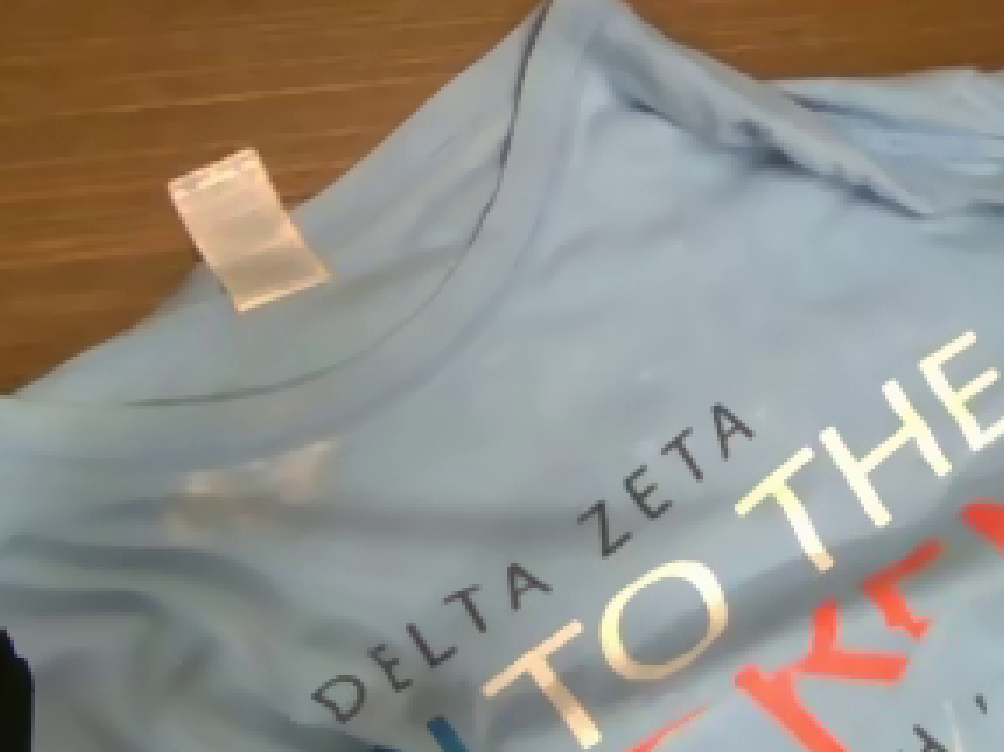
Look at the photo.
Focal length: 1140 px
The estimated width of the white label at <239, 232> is 2.6 centimeters.
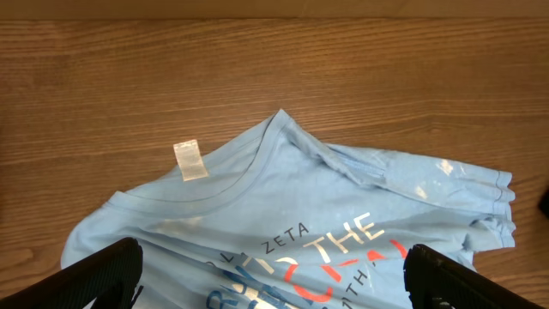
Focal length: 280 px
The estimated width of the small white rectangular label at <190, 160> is 2.6 centimeters.
